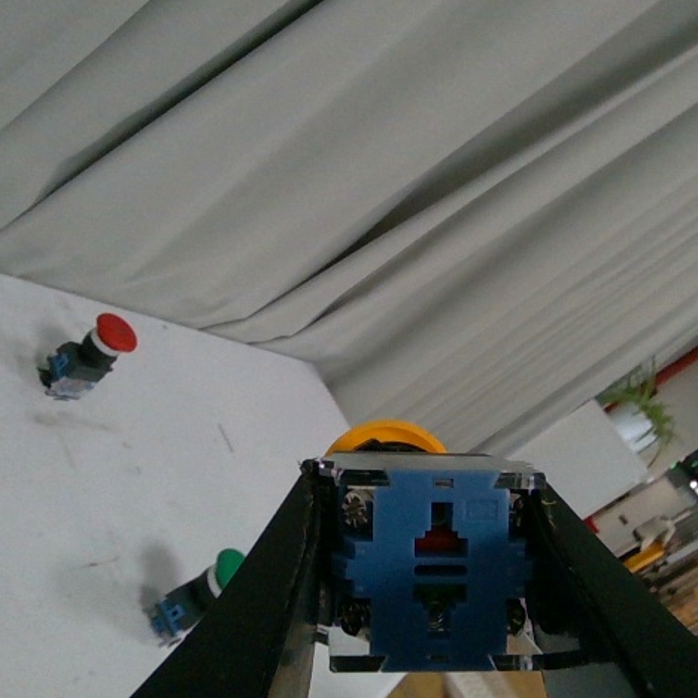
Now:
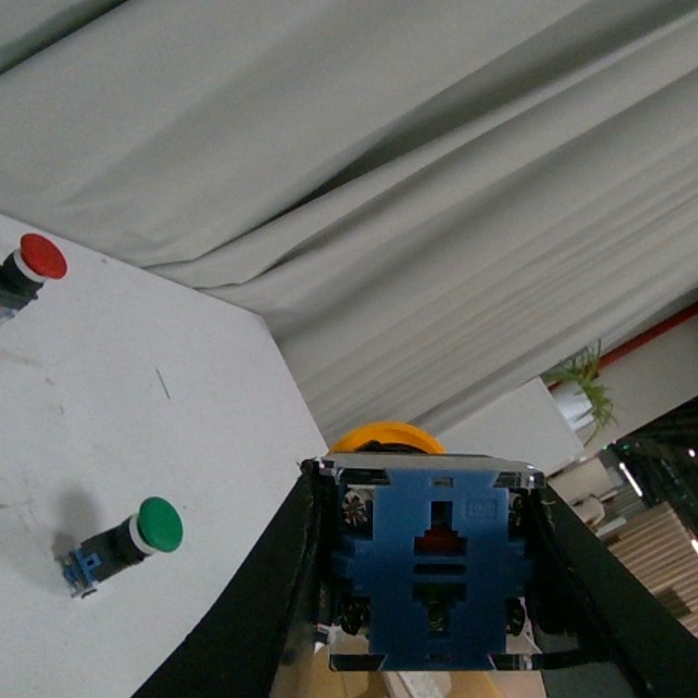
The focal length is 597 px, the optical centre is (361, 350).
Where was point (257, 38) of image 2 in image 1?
[292, 117]
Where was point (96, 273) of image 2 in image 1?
[160, 340]
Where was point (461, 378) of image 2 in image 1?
[513, 407]
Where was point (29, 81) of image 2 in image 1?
[97, 180]
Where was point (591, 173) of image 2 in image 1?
[623, 198]
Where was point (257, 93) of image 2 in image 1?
[295, 164]
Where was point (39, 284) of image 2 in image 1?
[113, 357]
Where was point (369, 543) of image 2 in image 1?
moved
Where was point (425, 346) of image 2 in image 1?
[474, 380]
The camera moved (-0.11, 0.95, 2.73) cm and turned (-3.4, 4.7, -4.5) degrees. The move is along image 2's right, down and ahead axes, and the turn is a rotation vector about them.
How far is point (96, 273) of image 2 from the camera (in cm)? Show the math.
Same point in image 1: (160, 340)
Lens distortion: small
Without the rotation = (160, 340) rotated by (3.4, -4.7, 4.5) degrees = (106, 285)
Parallax in y = 285 - 273 = 12 px
Pixels from centre = 285 - 350 = -65 px
Depth = (focal length * move down - pixels from centre * move ahead) / parallax = (597 * 0.95 - (-65) * 2.73) / 12 = (567.15 - (-177.45)) / 12 = 744.6 / 12 = 62.1 cm
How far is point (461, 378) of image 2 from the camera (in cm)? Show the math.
Same point in image 1: (513, 407)
Lens distortion: small
Without the rotation = (513, 407) rotated by (3.4, -4.7, 4.5) degrees = (458, 380)
Parallax in x = 458 - 461 = -3 px, too small to triangulate
Estimated depth: about 152.1 cm
